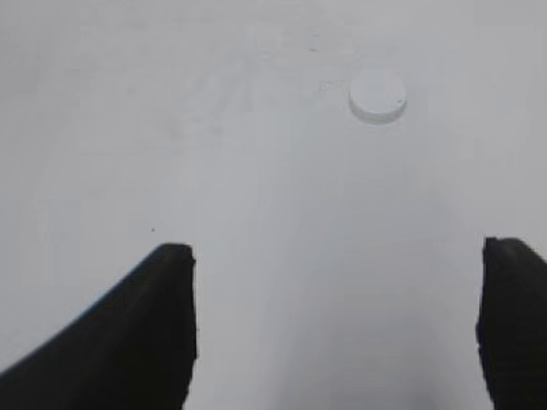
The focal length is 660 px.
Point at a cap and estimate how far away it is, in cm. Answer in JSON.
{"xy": [378, 96], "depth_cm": 44.9}
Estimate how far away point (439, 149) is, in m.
0.43
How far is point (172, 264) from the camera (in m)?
0.11
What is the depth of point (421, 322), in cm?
35.8
